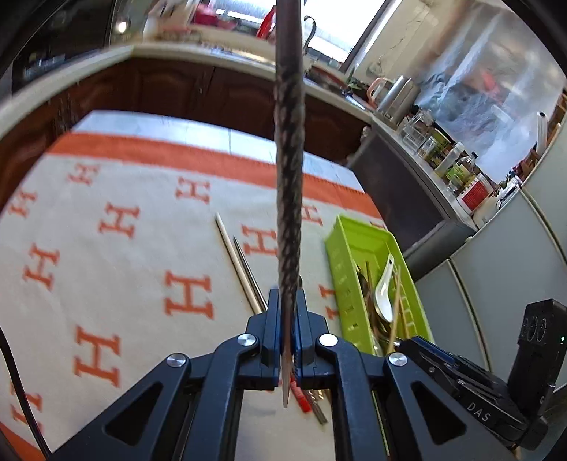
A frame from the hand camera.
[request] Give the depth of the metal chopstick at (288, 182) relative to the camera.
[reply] 58 millimetres
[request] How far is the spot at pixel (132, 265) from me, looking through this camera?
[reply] 183 millimetres
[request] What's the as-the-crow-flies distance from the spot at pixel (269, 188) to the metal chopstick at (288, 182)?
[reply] 304 millimetres
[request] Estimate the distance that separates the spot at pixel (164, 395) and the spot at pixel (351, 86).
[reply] 1315 millimetres
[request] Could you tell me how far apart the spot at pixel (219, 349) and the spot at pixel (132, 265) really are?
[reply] 168 millimetres
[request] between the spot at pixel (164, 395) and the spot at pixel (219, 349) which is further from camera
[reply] the spot at pixel (219, 349)
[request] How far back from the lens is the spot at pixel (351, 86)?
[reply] 990 millimetres
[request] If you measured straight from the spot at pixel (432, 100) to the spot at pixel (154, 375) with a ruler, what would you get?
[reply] 1430 millimetres
